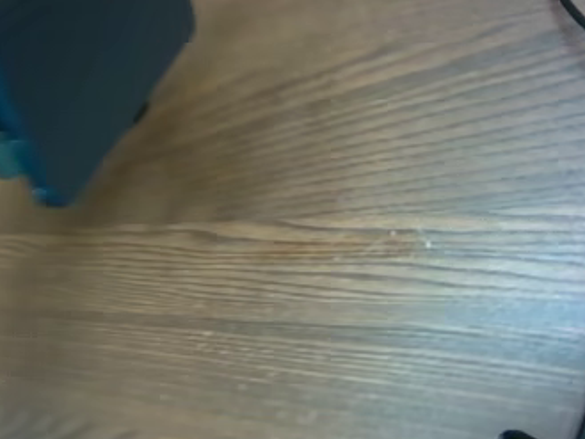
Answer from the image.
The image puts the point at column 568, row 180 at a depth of 0.354 m.
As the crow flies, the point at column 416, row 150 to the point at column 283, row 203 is 0.098 m.
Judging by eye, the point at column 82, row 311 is 0.479 m from the camera.
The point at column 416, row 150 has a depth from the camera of 0.392 m.
